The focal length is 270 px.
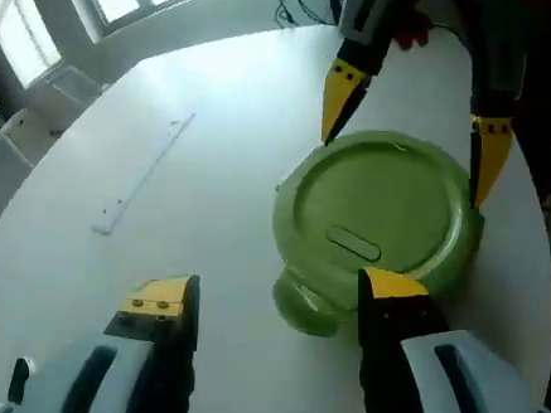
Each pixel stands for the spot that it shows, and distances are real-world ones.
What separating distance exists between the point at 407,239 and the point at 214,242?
0.207m

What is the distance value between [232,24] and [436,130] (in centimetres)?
128.7

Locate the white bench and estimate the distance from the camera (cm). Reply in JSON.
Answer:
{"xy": [193, 242], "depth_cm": 30.7}

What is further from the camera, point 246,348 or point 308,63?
point 308,63

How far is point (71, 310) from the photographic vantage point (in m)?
0.273

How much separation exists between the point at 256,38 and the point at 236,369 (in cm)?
82.2

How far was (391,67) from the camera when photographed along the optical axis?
0.433 meters

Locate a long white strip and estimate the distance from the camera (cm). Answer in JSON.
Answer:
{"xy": [144, 174], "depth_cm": 41.1}

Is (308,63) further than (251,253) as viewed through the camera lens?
Yes

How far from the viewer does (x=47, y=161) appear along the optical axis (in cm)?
58.6

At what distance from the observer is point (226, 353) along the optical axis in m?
0.221

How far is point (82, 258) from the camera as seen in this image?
32.7 centimetres

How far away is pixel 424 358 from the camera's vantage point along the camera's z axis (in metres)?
0.057

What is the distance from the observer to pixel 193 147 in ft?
1.376

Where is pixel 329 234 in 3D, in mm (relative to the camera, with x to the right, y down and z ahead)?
(39, 21, 192)

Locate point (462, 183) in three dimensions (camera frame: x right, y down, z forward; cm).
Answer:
(15.1, -1.3, 17.8)

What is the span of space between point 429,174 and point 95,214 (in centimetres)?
47.4

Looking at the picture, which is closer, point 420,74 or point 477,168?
point 477,168

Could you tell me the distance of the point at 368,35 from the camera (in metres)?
0.124
